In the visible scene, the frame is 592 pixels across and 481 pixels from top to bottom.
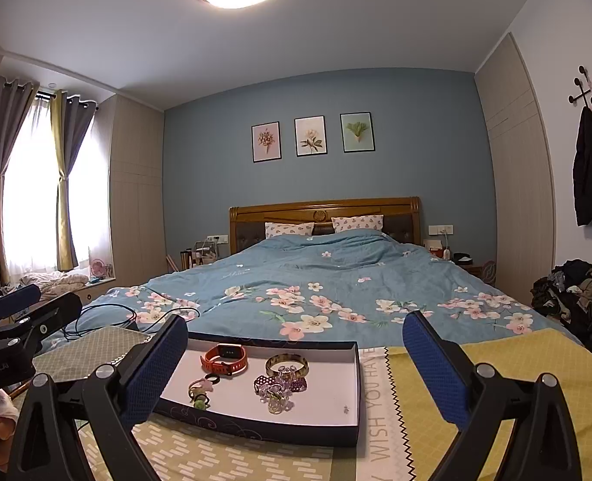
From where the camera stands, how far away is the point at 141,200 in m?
2.533

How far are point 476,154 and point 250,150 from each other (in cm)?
230.5

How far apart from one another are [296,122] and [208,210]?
4.298 ft

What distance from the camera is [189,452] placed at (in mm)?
185

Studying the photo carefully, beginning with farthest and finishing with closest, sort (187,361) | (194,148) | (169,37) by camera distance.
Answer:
(194,148) → (169,37) → (187,361)

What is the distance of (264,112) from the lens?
2531 mm

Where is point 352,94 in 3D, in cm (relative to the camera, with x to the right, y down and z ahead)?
(56.1, -144.9, 231.1)

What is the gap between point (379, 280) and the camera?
1.175 meters

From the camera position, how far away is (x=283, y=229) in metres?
2.344

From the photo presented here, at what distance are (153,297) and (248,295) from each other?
1.687 ft

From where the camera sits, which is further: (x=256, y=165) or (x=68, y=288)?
(x=256, y=165)

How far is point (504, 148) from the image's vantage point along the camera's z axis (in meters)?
1.758

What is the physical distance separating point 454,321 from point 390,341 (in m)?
0.236

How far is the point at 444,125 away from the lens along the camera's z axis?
6.984ft

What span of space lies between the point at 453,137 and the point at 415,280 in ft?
6.026

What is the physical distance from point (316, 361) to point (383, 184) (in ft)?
7.273

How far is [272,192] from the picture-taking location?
2.581 m

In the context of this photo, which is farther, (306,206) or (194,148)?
(194,148)

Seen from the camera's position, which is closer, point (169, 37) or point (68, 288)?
point (169, 37)

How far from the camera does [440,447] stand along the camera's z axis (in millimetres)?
167

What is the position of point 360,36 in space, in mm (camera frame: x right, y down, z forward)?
(546, -1719, 1696)

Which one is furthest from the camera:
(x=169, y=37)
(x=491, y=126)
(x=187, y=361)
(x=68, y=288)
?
(x=491, y=126)

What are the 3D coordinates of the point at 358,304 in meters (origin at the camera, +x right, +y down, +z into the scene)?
(0.221, 0.225, 0.906)
